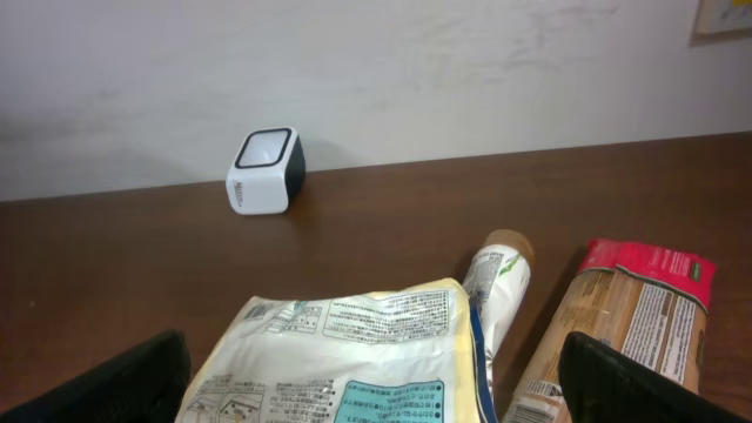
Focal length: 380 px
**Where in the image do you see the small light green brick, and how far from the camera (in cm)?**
I can't find the small light green brick in this picture.

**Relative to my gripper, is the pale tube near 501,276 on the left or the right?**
right

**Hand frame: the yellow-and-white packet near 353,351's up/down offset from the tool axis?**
down 11 cm

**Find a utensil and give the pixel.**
I can't spot any utensil.

